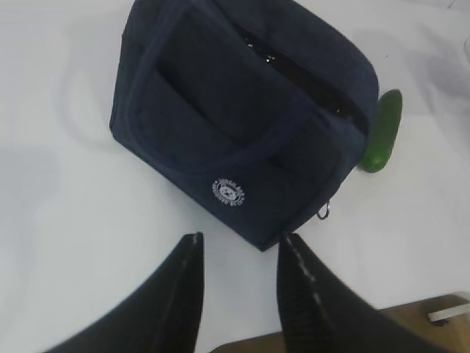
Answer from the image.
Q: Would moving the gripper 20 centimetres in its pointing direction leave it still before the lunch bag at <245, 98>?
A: No.
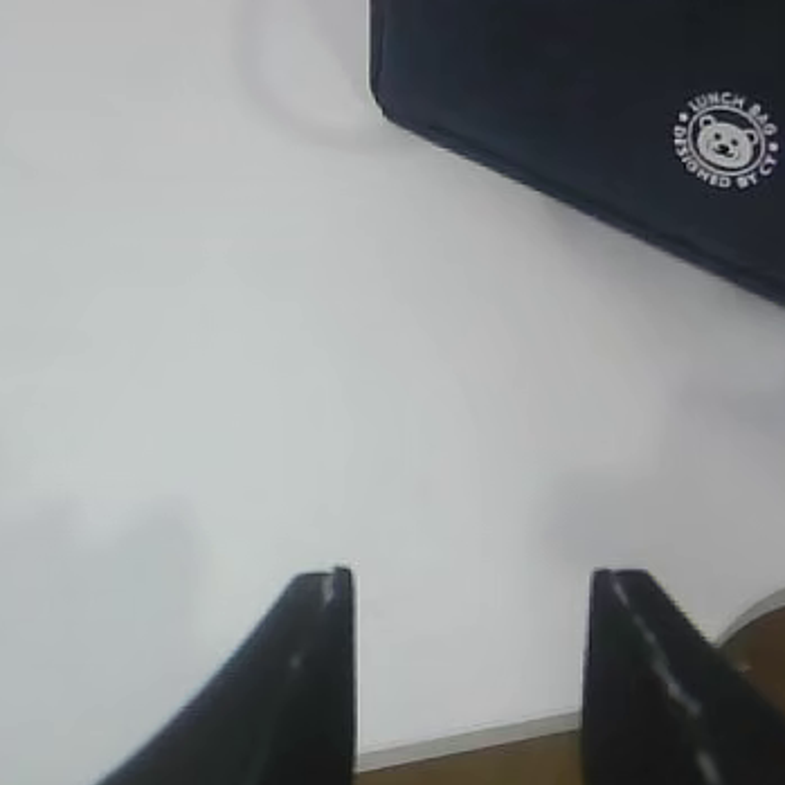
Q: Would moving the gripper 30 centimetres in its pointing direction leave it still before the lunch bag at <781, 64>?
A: No.
